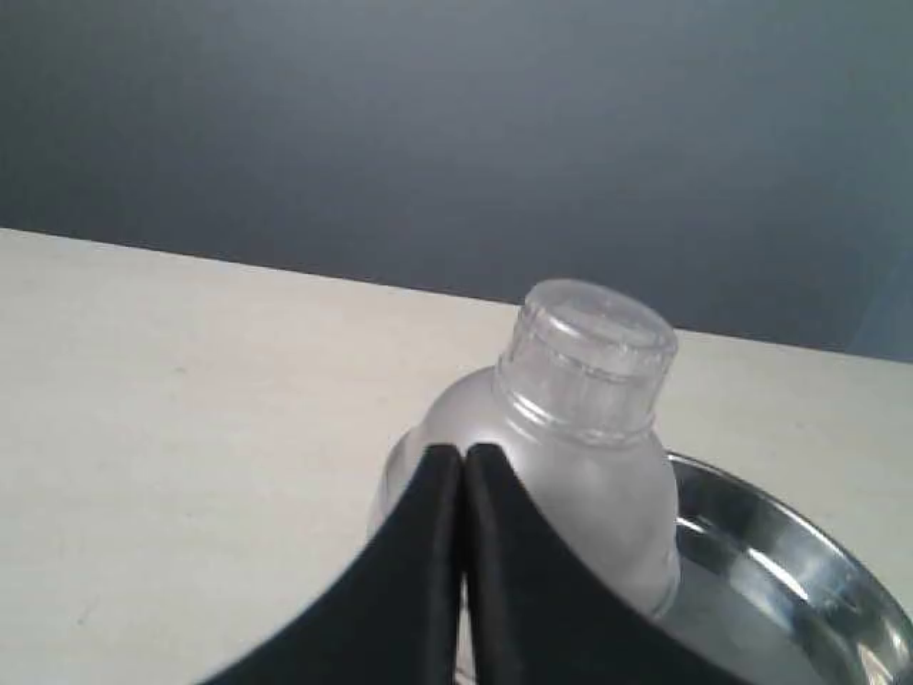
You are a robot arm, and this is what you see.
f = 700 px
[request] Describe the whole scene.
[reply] A clear, rounded container with a narrower, flat-ended top is tilted over on a pale surface, beside a shiny metal bowl or dish at the lower right. Two dark gripper fingers reach in from the bottom edge. Behind the surface is a plain dark grey background.
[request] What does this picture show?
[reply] A dark gripper is in front of a clear, rounded container and a shiny metal dish on a pale tabletop.
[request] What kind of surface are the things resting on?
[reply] A pale, flat tabletop
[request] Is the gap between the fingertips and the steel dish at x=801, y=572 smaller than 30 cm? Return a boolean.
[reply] False
